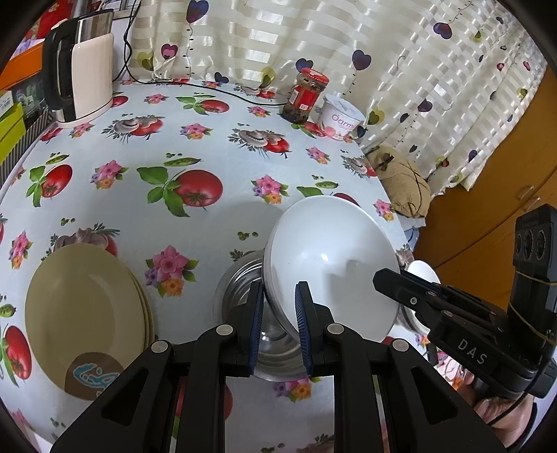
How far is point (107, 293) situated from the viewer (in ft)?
0.469

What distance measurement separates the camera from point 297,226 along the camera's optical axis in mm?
153

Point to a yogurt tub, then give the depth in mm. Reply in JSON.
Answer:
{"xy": [339, 118], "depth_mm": 432}

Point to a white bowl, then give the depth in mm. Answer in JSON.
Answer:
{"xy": [327, 258], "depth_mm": 175}

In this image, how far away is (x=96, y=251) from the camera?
15.0cm

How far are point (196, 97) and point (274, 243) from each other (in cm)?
44.9

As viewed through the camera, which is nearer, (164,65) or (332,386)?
(332,386)

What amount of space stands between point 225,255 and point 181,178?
126mm

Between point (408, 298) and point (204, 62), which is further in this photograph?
point (204, 62)

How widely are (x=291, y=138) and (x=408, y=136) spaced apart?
0.591m

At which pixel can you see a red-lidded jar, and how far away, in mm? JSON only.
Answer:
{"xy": [305, 96], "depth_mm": 393}

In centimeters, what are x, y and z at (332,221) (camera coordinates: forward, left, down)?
(16.6, -4.4, -1.0)

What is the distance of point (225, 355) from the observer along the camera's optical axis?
69mm

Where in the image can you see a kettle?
[84,70]

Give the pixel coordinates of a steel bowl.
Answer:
(244, 279)

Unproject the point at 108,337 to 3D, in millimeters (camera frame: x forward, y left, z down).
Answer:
(126, 145, 89)

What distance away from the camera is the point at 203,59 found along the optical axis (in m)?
0.373

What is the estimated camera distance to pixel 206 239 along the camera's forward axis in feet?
0.772

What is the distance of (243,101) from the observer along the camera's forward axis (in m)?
0.445

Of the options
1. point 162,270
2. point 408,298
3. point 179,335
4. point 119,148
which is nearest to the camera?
point 408,298

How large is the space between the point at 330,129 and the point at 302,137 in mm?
93

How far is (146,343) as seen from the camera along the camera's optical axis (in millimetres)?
138
